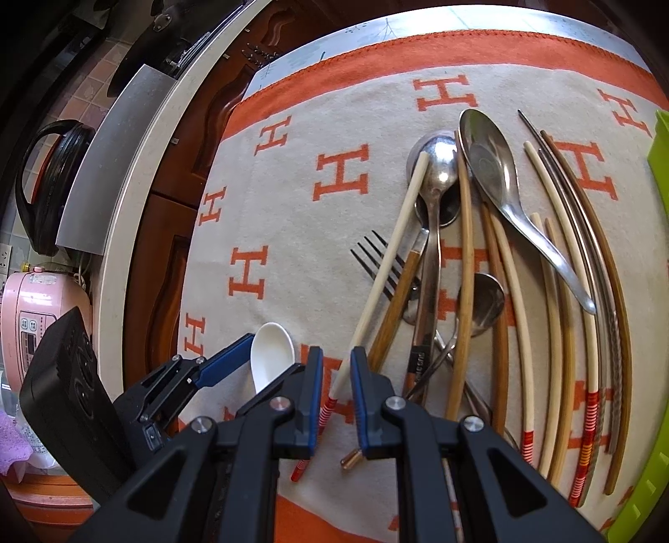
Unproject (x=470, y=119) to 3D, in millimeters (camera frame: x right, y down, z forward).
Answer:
(75, -94, 105)

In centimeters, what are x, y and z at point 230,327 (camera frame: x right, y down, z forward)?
(-9.4, 3.5, 21.4)

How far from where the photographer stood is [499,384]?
10.2 cm

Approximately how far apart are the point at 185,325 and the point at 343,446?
222 millimetres

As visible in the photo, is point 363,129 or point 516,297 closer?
point 516,297

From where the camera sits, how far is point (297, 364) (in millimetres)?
158

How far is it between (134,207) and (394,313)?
0.350m

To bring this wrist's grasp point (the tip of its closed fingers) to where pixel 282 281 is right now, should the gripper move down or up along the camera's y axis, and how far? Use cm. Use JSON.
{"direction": "up", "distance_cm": 4.2}

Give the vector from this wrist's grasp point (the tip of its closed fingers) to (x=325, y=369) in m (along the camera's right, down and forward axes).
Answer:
(-0.007, 0.016, 0.030)

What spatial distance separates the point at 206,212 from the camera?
10.58 inches

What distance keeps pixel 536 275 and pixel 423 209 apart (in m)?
0.074

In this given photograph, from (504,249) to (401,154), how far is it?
0.305ft

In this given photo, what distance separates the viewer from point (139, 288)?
0.957 ft

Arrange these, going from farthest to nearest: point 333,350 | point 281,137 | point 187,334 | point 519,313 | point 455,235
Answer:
point 187,334 > point 281,137 > point 333,350 > point 455,235 > point 519,313

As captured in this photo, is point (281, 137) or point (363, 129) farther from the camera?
point (281, 137)

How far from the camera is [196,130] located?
32.9cm

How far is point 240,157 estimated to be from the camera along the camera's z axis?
253mm

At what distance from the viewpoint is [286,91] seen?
23.8 centimetres

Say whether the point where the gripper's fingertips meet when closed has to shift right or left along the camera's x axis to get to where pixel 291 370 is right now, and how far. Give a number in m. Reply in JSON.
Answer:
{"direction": "left", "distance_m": 0.029}

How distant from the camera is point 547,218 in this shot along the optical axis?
10.0cm

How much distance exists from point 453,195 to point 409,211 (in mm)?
28

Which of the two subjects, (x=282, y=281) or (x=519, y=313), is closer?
(x=519, y=313)

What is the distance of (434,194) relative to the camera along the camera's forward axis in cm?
12.5

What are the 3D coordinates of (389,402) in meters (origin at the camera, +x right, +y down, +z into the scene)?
(0.018, 0.039, 0.080)

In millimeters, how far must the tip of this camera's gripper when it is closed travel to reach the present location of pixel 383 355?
27

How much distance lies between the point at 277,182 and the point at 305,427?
201mm

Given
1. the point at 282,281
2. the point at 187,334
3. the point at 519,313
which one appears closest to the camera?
the point at 519,313
